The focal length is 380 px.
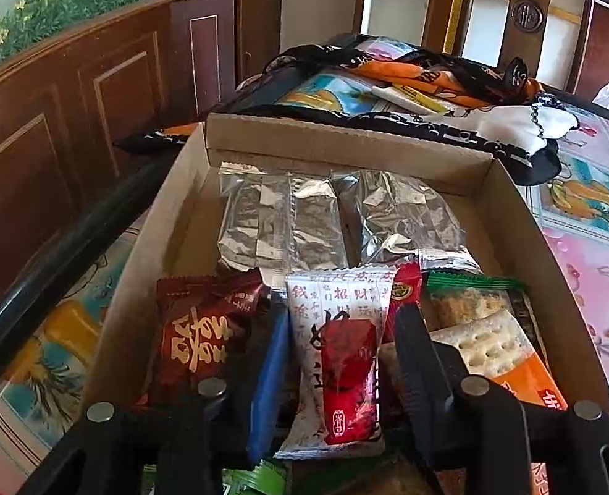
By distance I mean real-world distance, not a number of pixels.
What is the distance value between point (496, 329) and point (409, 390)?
70 mm

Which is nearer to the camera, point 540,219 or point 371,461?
point 371,461

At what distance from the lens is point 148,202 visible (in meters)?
0.248

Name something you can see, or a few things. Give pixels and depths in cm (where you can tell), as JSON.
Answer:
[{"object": "wood-panelled wall", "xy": [6, 170]}, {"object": "cardboard box", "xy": [346, 160], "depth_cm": 24.0}, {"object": "dark red packet", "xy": [204, 330], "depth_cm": 13.9}]

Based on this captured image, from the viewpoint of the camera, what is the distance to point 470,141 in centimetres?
28.1

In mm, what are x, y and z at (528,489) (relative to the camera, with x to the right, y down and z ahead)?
(35, 42, 45)

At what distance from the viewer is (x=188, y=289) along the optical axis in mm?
154

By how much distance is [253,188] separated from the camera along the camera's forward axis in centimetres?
19.9

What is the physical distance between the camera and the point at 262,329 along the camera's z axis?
10.6 cm

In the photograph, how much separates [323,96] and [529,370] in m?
0.318

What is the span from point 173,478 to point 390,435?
0.092 meters

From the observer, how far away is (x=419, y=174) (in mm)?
244

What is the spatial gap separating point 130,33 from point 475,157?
1060 mm

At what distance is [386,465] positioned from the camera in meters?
0.118

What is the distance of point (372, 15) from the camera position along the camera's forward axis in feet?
4.101

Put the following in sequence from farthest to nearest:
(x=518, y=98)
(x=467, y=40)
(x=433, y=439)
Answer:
(x=467, y=40), (x=518, y=98), (x=433, y=439)

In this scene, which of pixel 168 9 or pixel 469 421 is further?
pixel 168 9

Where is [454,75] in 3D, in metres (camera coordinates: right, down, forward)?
(0.171, -0.197, 0.379)
